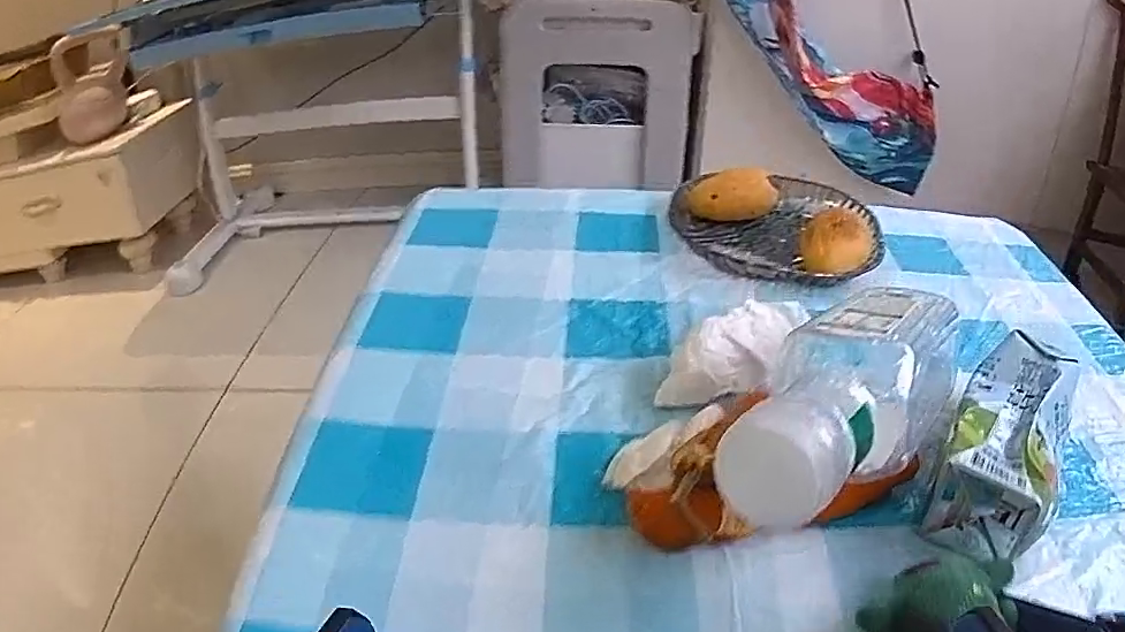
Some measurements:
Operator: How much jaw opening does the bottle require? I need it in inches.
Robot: 2.6
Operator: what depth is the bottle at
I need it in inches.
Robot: 9.9
